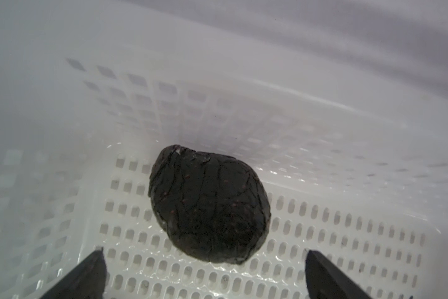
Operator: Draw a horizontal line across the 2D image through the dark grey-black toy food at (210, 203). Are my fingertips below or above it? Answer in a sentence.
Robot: The fingertips appear below the dark grey-black toy food at (210, 203) in the 2D image.
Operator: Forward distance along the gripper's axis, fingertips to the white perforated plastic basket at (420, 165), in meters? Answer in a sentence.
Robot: The forward offset of the white perforated plastic basket at (420, 165) from the gripper's fingertips along the gripper's pointing direction is 0.011 m.
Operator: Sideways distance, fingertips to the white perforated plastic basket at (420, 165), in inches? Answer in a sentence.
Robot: The off-center distance of the white perforated plastic basket at (420, 165) from the gripper centerline is 3.5 in to the right.
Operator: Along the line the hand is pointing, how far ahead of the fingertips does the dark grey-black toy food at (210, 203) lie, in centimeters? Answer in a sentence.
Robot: The approach-axis offset between the TCP and the dark grey-black toy food at (210, 203) is 2.1 cm.
